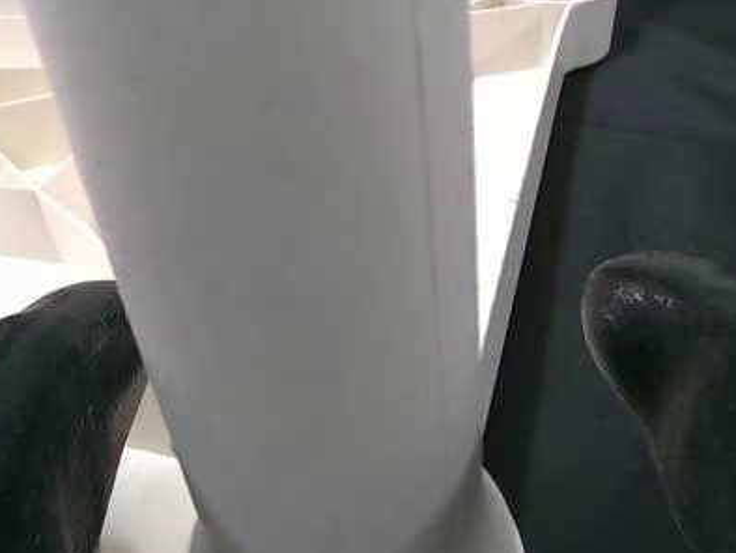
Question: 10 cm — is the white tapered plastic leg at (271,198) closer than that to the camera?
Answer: yes

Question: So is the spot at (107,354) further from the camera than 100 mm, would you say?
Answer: no

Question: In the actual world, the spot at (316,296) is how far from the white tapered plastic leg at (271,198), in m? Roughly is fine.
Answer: 0.01 m

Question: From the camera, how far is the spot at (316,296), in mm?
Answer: 61 mm

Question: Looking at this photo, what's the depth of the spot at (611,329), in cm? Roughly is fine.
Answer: 10 cm

